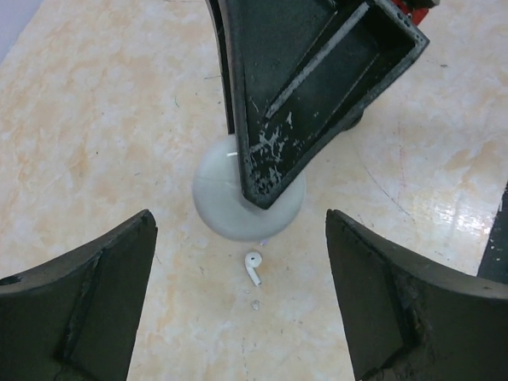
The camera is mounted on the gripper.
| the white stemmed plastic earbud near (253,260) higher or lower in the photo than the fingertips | lower |
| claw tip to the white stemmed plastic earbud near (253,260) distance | 192 millimeters |
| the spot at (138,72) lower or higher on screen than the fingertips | higher |
